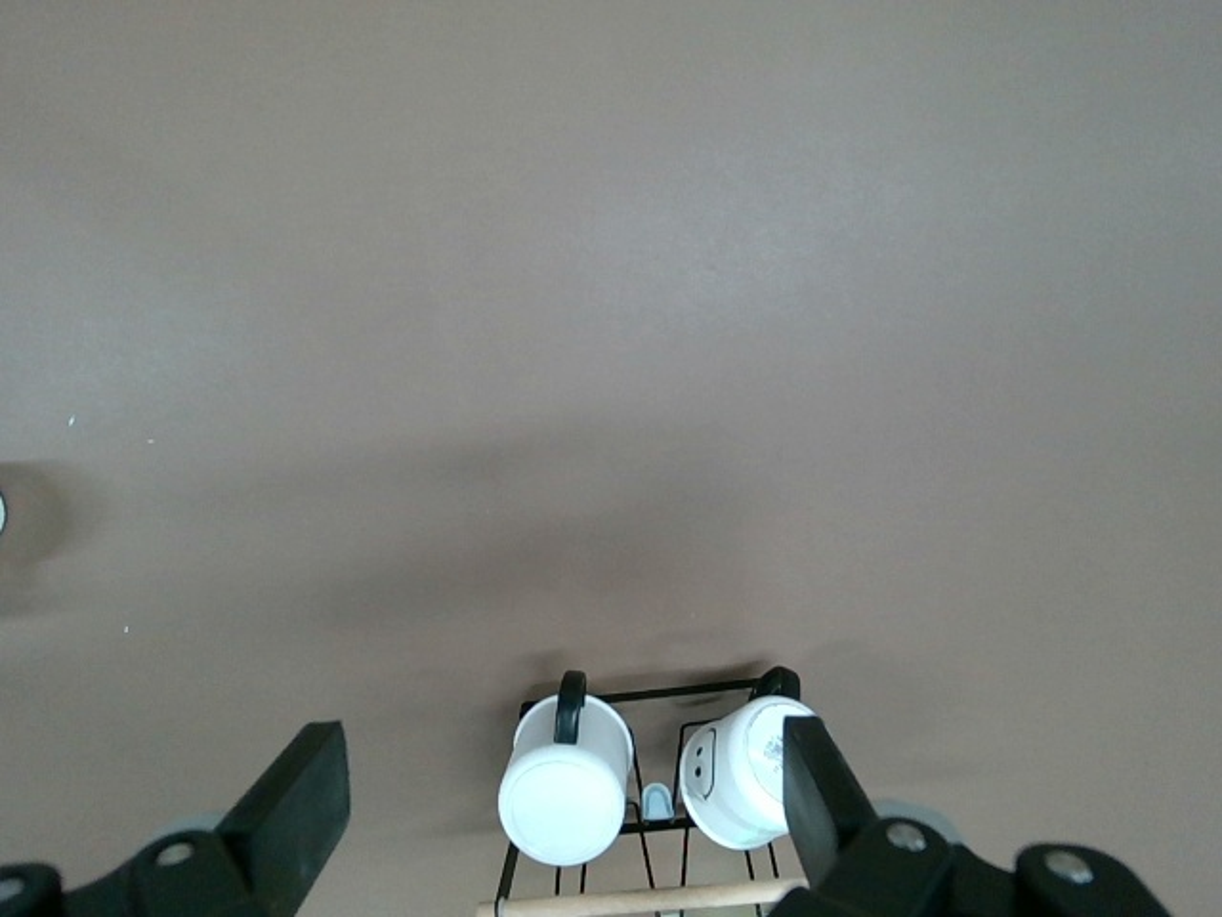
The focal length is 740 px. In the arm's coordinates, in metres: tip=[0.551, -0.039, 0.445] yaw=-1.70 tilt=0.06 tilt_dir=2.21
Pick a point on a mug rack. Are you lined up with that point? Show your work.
Mug rack: pixel (760, 887)
Spot straight below the gripper: (620, 448)
Offset right in the picture ≈ 0.093 m
Offset up in the picture ≈ -0.266 m
Picture right, in the arm's axes = (cos(yaw), sin(yaw)) = (cos(-1.70), sin(-1.70)) = (-0.129, -0.992)
Picture up, in the arm's axes = (-sin(yaw), cos(yaw)) = (0.992, -0.129)
Move = offset right × picture right + offset up × picture up = 0.093 × (-0.129, -0.992) + (-0.266) × (0.992, -0.129) = (-0.276, -0.058) m
Target = tip + move = (0.551, -0.039) + (-0.276, -0.058) = (0.275, -0.097) m
Length of the move = √((-0.276)² + (-0.058)²) = 0.282 m
Lined up (within 0.02 m)? 0.282 ≥ 0.02, so no
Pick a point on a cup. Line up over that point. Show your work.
Cup: pixel (562, 797)
Spot straight below the gripper: (620, 448)
Offset right in the picture ≈ -0.036 m
Offset up in the picture ≈ -0.208 m
Picture right, in the arm's axes = (cos(yaw), sin(yaw)) = (cos(-1.70), sin(-1.70)) = (-0.129, -0.992)
Picture up, in the arm's axes = (-sin(yaw), cos(yaw)) = (0.992, -0.129)
Move = offset right × picture right + offset up × picture up = -0.036 × (-0.129, -0.992) + (-0.208) × (0.992, -0.129) = (-0.202, 0.063) m
Target = tip + move = (0.551, -0.039) + (-0.202, 0.063) = (0.349, 0.024) m
Length of the move = √((-0.202)² + 0.063²) = 0.212 m
Lined up before the move (within 0.02 m)? 0.212 ≥ 0.02, so no
